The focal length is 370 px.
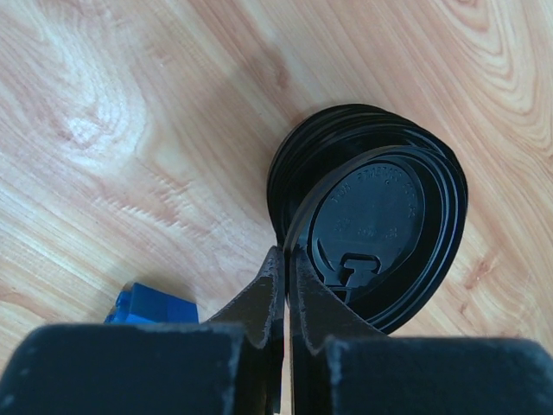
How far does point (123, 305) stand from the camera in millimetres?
191

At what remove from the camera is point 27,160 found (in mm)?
177

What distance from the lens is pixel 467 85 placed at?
22.6cm

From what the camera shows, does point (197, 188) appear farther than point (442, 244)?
Yes

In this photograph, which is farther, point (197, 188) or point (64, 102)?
point (197, 188)

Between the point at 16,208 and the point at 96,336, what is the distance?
0.603ft

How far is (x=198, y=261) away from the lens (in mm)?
215

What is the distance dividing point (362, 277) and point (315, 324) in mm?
103

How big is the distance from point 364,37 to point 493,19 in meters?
0.087

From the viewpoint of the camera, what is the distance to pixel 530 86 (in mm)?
239

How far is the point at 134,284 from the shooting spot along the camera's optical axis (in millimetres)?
207

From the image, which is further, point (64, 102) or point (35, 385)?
point (64, 102)

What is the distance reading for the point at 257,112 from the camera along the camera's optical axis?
19.8 centimetres

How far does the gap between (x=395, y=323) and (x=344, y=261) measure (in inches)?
1.60

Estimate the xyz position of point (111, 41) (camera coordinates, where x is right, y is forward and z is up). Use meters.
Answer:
(-0.074, 0.171, 0.075)

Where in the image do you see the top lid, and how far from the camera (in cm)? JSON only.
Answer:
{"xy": [377, 208], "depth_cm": 16.5}

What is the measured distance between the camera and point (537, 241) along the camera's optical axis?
28.5 centimetres

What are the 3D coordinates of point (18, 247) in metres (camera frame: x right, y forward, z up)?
(-0.127, 0.188, -0.020)
